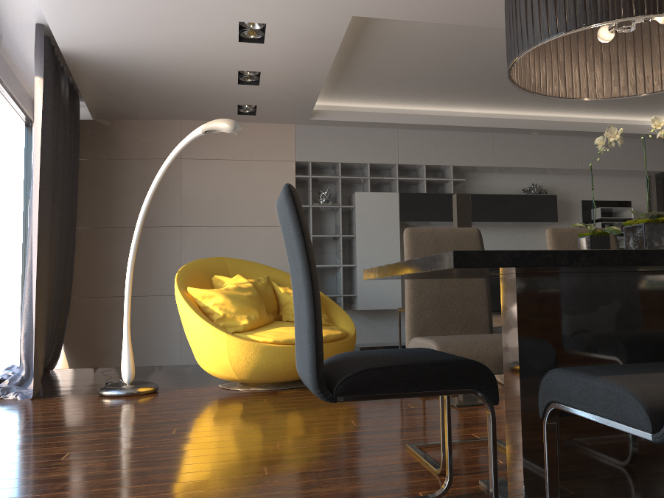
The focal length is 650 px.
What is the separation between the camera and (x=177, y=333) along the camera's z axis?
6693 millimetres

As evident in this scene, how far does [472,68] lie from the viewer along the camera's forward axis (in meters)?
5.78

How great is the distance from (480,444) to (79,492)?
1.58 m

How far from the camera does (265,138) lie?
22.8ft

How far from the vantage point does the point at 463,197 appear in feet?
12.8

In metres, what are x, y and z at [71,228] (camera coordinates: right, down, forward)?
(-2.46, -0.20, 6.45)

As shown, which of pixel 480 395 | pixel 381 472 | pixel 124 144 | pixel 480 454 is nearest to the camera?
pixel 480 395

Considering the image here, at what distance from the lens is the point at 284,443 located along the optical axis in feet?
9.80

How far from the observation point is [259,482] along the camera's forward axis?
2392 millimetres

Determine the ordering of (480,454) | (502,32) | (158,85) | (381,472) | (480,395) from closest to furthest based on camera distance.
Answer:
(480,395) → (381,472) → (480,454) → (502,32) → (158,85)

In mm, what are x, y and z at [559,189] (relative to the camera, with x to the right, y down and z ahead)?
(2830, -738, 7823)

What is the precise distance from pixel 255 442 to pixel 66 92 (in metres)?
4.26

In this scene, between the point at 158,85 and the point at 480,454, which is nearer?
the point at 480,454

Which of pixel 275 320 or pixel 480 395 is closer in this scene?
pixel 480 395

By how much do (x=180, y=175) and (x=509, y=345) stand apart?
538cm

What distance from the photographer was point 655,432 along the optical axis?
1.10m

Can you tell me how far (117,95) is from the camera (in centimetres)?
604

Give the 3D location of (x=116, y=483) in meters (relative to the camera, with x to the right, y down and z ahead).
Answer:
(-0.78, 0.86, 2.47)

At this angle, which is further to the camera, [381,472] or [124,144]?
[124,144]

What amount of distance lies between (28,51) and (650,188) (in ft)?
24.1

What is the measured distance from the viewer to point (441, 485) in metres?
2.23

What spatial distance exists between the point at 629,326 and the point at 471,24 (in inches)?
118

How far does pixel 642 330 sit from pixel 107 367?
577 cm
